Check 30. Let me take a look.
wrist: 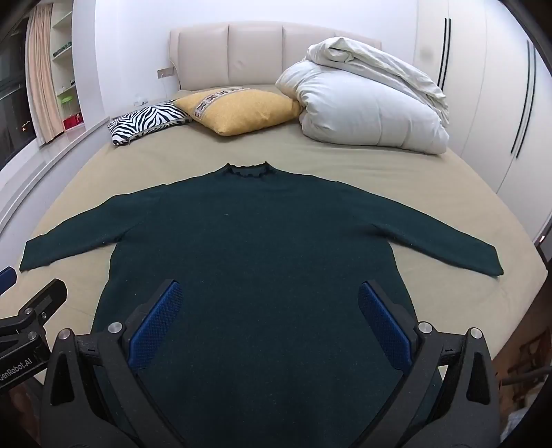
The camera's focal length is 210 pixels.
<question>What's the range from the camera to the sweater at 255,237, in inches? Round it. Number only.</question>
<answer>12</answer>
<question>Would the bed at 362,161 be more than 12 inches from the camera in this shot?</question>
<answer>Yes</answer>
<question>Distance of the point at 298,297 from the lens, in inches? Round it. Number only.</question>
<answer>10</answer>
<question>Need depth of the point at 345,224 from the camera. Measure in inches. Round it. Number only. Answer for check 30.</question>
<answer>13</answer>
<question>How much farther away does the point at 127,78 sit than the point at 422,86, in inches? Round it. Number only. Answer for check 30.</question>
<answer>35</answer>
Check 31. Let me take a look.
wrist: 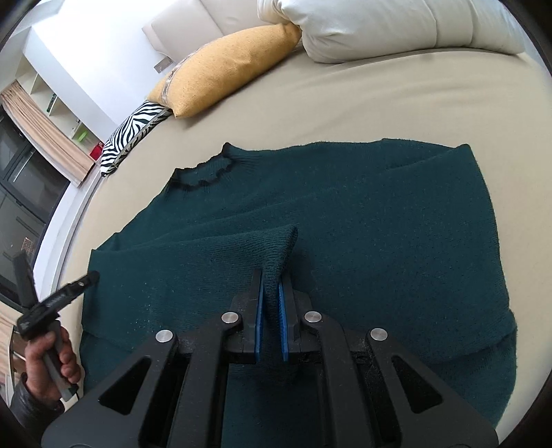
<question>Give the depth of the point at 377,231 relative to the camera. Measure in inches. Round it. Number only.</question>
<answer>5</answer>
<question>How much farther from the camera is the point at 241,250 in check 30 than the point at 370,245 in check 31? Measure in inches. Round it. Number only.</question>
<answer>7</answer>
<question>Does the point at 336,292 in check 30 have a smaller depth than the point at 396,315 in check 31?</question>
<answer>No</answer>
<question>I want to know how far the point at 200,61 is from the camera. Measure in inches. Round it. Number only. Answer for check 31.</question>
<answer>12</answer>
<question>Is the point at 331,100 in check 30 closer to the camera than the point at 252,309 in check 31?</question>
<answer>No</answer>
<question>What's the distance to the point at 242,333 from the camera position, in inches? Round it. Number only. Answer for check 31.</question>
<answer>3</answer>
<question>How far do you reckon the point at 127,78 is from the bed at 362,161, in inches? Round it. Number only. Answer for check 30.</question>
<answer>89</answer>
